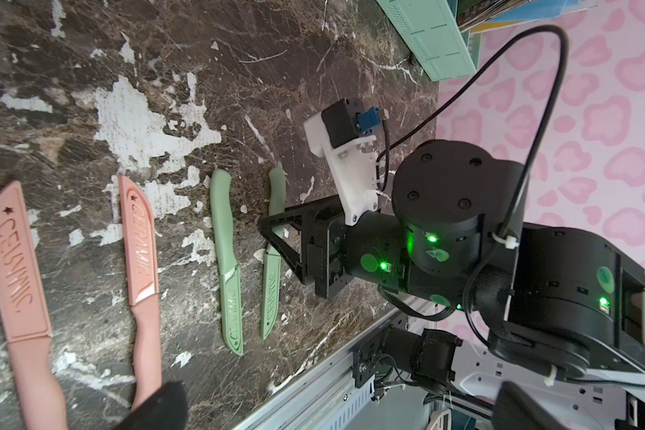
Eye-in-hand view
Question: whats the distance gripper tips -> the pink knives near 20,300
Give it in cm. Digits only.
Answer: 20.1

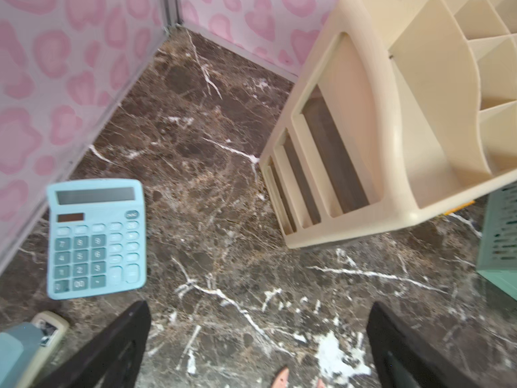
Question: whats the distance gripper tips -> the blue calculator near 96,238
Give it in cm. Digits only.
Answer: 30.9

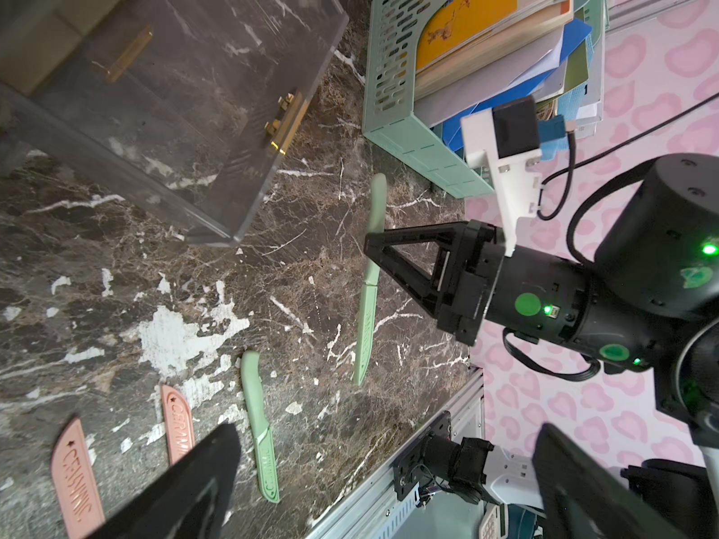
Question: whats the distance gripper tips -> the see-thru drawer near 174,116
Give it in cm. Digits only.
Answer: 30.4

